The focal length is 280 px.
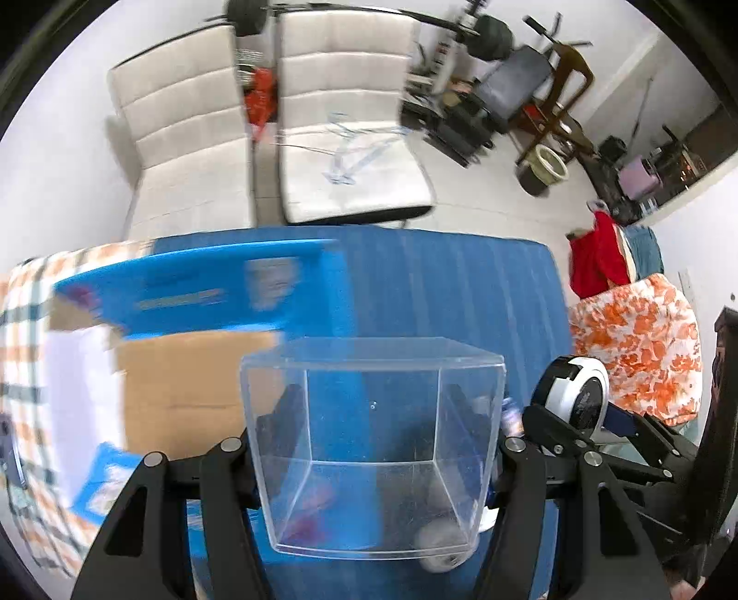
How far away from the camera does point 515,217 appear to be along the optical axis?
4.536 ft

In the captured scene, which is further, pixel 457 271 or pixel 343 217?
pixel 343 217

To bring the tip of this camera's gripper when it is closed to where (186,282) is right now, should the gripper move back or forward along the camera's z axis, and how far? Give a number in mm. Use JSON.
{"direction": "forward", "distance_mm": 74}

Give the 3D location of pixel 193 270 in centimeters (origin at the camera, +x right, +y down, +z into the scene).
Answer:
(-14.3, -3.5, 19.4)

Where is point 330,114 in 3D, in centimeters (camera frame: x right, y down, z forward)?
(-13.0, -63.6, 73.6)

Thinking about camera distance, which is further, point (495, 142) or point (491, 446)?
point (495, 142)

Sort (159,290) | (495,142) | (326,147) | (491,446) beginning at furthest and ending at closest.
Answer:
(495,142)
(326,147)
(159,290)
(491,446)

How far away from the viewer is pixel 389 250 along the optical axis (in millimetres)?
349

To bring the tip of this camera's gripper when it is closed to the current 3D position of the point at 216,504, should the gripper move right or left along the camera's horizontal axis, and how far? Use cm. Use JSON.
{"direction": "left", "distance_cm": 3.9}

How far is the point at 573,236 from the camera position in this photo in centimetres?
141.9

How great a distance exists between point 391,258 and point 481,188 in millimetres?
1350

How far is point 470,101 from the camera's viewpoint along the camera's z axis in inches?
44.15

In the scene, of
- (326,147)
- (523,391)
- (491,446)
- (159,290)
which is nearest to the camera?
(491,446)

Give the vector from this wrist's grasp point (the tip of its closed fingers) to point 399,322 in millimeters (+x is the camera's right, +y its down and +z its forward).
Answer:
(34, -25, 200)

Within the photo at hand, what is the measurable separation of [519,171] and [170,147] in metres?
1.868

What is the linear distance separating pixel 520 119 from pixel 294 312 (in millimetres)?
2266

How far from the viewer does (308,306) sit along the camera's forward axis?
24.4 centimetres

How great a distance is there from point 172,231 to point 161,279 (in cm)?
59.0

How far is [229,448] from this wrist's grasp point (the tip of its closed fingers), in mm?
71

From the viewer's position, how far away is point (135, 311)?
0.218m

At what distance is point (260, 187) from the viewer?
104.4cm

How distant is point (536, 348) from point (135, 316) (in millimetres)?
512

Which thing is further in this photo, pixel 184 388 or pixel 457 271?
pixel 457 271

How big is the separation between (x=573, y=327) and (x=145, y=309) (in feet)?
3.101

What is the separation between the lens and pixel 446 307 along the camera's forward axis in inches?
13.65

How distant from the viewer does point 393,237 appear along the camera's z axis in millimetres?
354

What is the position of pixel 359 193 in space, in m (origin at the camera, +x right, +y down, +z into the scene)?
(-0.031, -0.326, 0.720)
